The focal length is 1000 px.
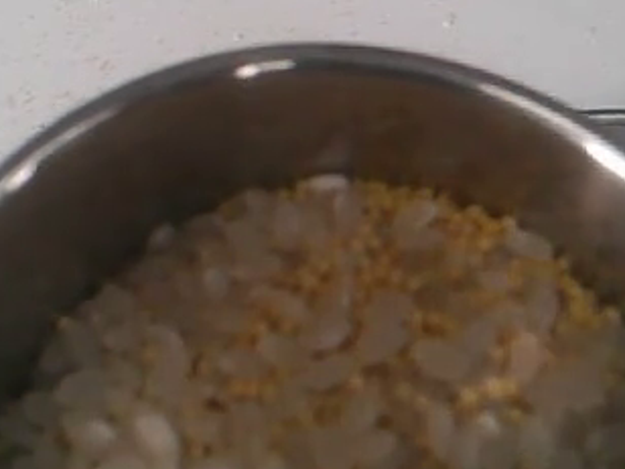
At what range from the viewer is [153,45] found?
48.5cm

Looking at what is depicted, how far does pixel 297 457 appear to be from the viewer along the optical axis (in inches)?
3.28

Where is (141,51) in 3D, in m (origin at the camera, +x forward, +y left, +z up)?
(0.483, 0.085, 0.089)

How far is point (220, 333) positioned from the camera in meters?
0.09

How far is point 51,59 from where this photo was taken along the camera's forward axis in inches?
19.26

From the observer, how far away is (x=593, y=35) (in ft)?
1.47

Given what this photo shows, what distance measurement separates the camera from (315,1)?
486 mm

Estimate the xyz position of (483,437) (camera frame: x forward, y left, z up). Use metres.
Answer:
(0.083, -0.014, -0.016)

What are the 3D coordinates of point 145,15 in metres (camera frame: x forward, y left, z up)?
(0.499, 0.086, 0.111)

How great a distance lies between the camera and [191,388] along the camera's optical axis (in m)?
0.09

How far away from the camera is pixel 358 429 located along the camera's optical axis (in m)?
0.09

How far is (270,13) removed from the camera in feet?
1.59
